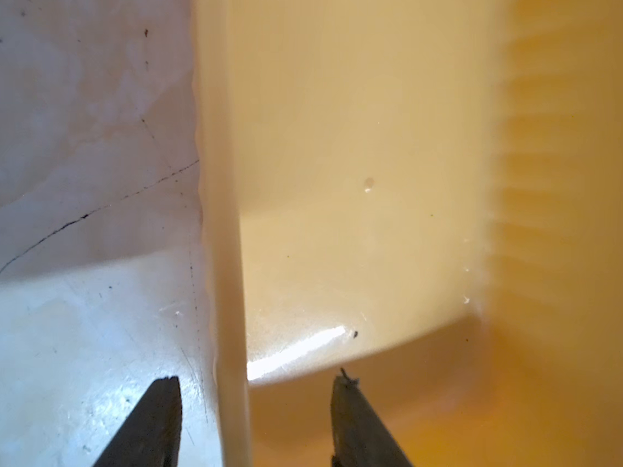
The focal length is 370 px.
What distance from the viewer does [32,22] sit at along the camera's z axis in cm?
8.7

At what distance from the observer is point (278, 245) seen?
0.464ft

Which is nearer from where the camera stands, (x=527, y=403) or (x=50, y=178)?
(x=50, y=178)

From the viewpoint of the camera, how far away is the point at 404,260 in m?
0.173

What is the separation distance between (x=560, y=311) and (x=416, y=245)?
0.221ft

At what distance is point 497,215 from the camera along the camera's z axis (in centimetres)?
19.2

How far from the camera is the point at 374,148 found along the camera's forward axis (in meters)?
0.152

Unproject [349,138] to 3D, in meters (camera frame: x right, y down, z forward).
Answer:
(0.014, -0.035, 0.145)

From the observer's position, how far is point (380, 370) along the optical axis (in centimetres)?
18.1

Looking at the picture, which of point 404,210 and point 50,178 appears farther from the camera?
point 404,210

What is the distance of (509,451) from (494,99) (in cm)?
14.6

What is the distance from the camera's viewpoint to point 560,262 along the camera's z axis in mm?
182

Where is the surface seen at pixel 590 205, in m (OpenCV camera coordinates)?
(0.109, -0.012, 0.169)

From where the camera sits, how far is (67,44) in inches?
3.66

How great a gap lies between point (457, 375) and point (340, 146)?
0.424 ft

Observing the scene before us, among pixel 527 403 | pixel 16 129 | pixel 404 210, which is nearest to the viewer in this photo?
pixel 16 129

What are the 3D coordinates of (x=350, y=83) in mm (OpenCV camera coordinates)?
(14, -54, 140)

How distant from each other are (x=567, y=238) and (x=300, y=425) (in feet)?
0.441

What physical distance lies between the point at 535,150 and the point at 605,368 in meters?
0.088

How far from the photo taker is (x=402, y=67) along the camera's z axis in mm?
149

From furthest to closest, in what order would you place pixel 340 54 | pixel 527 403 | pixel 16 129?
pixel 527 403 > pixel 340 54 > pixel 16 129

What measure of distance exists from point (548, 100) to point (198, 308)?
0.534 feet
